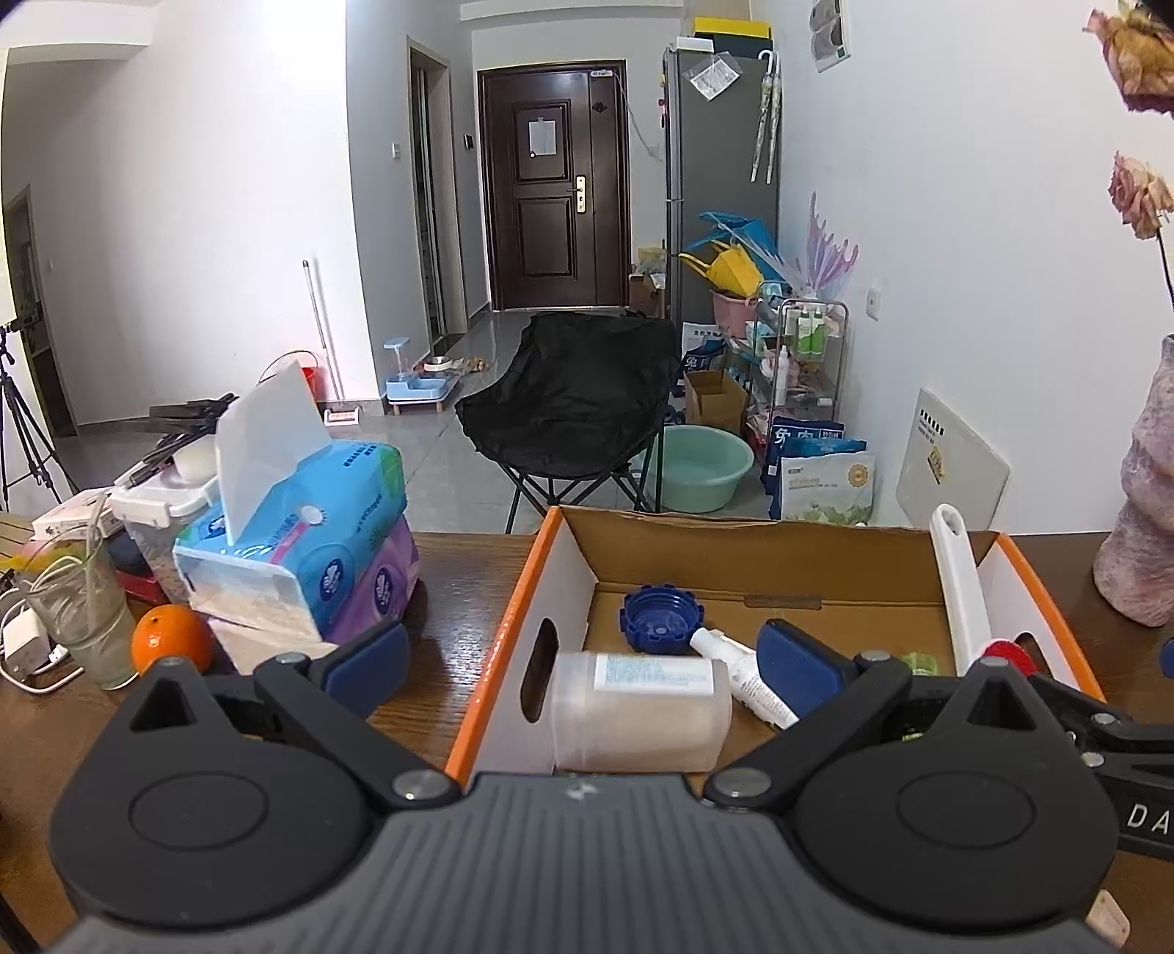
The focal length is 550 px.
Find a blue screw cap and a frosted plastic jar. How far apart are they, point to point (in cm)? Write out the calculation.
Blue screw cap: at (660, 618), depth: about 33.6 cm
Frosted plastic jar: at (639, 710), depth: about 23.4 cm
Difference across the image: about 2.9 cm
Depth difference = 33.6 - 23.4 = 10.2 cm
Distance = sqrt(difference across the image^2 + depth difference^2) = sqrt(2.9^2 + 10.2^2) = 10.6 cm
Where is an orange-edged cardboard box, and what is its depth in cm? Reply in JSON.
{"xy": [491, 687], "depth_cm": 23.3}
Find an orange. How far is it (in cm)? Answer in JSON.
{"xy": [169, 639], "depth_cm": 27.7}
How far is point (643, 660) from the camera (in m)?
0.250
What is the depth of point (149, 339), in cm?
241.5
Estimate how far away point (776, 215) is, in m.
2.392
